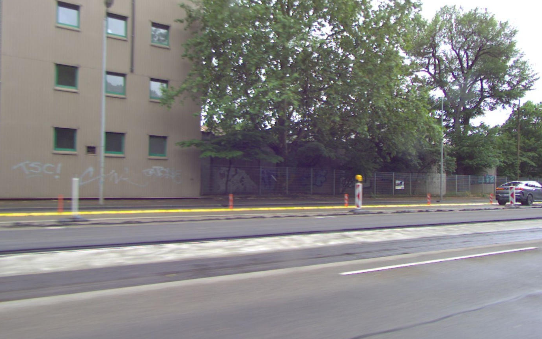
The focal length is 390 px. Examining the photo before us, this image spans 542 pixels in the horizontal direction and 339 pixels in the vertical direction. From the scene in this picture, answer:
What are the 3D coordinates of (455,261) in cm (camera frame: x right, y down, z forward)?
(342, 164, 727)

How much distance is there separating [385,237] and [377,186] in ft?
117

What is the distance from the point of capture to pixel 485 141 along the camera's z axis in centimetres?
5073

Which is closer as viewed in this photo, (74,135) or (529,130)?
(74,135)

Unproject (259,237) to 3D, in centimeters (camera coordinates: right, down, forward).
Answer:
(-28, 162, 954)

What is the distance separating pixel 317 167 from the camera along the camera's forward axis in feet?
120

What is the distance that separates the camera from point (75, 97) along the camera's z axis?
23481 mm

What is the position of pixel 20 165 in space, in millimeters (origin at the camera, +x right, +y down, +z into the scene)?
(-14323, -209, 21857)

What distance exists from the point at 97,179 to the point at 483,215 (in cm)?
2113

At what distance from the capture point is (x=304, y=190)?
33937 mm

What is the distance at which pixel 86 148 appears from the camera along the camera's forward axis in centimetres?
2391

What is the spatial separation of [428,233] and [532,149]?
49.7 m

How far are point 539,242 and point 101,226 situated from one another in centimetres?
1085

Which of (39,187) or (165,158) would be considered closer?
(39,187)

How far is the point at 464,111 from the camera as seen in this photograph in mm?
47827

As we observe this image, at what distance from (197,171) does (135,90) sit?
21.8ft

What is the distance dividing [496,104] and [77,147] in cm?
4488

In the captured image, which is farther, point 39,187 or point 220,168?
point 220,168

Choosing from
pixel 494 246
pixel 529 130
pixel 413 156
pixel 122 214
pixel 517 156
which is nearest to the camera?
pixel 494 246

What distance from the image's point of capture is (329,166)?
121ft

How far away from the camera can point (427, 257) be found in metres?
7.53

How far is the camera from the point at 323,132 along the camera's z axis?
109ft

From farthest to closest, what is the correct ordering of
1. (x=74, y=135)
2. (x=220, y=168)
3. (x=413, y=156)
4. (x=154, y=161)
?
(x=413, y=156), (x=220, y=168), (x=154, y=161), (x=74, y=135)
